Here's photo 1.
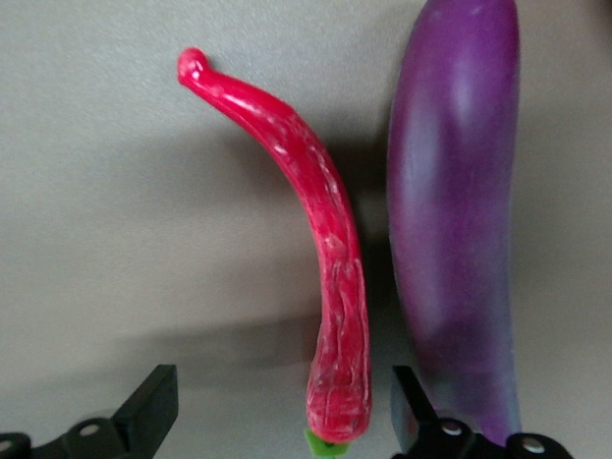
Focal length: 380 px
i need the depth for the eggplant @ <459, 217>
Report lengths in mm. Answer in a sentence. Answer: Relative to the camera, the eggplant @ <459, 217> sits at a depth of 122 millimetres.
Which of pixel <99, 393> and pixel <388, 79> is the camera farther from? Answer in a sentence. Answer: Given pixel <99, 393> and pixel <388, 79>, the farther one from the lens is pixel <99, 393>.
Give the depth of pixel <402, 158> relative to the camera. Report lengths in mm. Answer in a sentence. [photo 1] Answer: Pixel <402, 158> has a depth from the camera of 123 millimetres.
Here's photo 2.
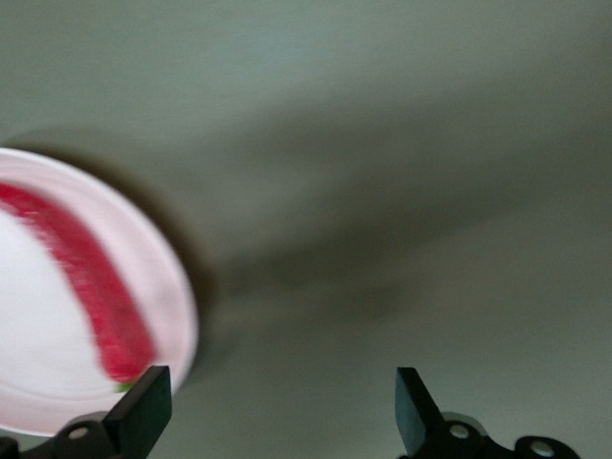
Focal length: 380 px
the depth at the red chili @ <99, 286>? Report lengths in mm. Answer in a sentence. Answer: The distance from the camera to the red chili @ <99, 286> is 225 millimetres.
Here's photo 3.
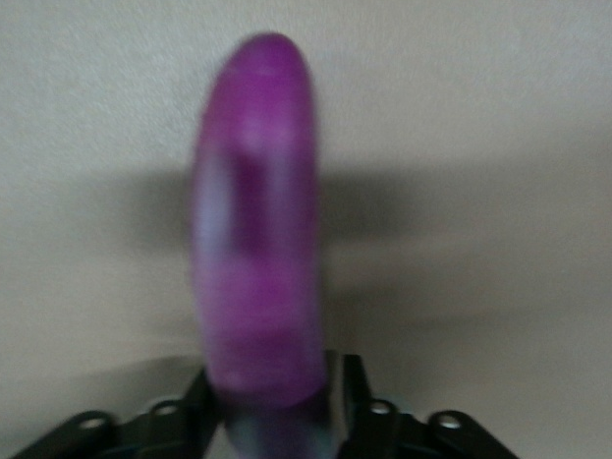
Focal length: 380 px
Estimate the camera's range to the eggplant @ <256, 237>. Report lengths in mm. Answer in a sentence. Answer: The depth of the eggplant @ <256, 237> is 110 millimetres.
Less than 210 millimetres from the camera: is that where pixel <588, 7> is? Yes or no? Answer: Yes
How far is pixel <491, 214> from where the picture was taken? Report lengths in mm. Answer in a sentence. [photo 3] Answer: Pixel <491, 214> appears at a camera distance of 156 millimetres.
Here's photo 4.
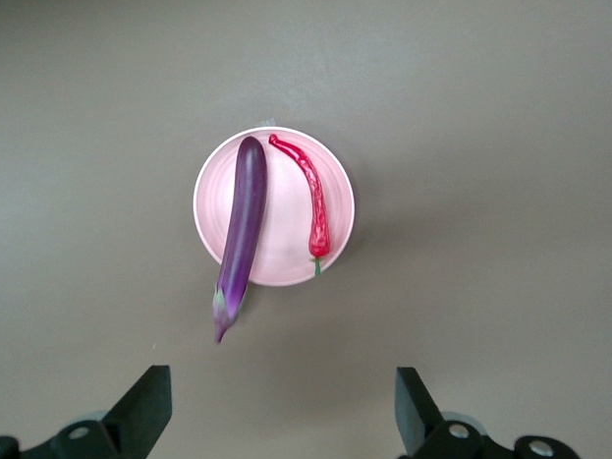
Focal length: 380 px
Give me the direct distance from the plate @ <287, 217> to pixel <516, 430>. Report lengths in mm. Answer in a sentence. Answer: Measured point to point, the plate @ <287, 217> and pixel <516, 430> are 460 millimetres apart.
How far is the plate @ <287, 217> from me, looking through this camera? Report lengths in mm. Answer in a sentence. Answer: From the viewpoint of this photo, the plate @ <287, 217> is 487 millimetres away.
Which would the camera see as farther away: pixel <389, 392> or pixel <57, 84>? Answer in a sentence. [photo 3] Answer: Of pixel <389, 392> and pixel <57, 84>, the more distant from the viewpoint is pixel <389, 392>.
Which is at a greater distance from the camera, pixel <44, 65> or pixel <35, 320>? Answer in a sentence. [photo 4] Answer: When pixel <44, 65> and pixel <35, 320> are compared by camera distance, the farther is pixel <35, 320>.
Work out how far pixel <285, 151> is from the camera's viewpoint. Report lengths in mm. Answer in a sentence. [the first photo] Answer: From where the picture was taken, pixel <285, 151> is about 129 millimetres away.
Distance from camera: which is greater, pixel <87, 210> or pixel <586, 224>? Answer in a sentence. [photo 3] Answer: Comparing how far pixel <87, 210> and pixel <586, 224> are from the camera, the farther is pixel <586, 224>.
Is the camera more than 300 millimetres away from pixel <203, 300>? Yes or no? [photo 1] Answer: No
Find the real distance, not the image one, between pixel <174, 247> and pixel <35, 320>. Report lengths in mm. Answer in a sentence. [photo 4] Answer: Pixel <35, 320> lies at a distance from pixel <174, 247> of about 244 millimetres.
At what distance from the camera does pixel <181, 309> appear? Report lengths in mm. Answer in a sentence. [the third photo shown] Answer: From where the picture was taken, pixel <181, 309> is about 146 millimetres away.
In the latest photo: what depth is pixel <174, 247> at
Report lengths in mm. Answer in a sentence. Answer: Pixel <174, 247> sits 509 millimetres from the camera.
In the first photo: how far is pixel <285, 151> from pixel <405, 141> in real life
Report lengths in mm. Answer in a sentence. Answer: distance from pixel <405, 141> to pixel <285, 151> is roughly 39 millimetres
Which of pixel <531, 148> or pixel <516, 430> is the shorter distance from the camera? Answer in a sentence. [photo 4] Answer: Looking at pixel <531, 148> and pixel <516, 430>, the camera sits closer to pixel <531, 148>.
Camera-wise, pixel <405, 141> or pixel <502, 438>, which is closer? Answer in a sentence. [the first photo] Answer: For pixel <405, 141> versus pixel <502, 438>, closer to the camera is pixel <405, 141>.
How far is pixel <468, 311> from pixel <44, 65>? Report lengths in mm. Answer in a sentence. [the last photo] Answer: Taking depth into account, pixel <468, 311> and pixel <44, 65> are 619 millimetres apart.
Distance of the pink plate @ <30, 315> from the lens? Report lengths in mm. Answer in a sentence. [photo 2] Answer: The depth of the pink plate @ <30, 315> is 254 millimetres.
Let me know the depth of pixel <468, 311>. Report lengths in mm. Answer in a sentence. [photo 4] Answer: From the look of it, pixel <468, 311> is 510 millimetres from the camera.
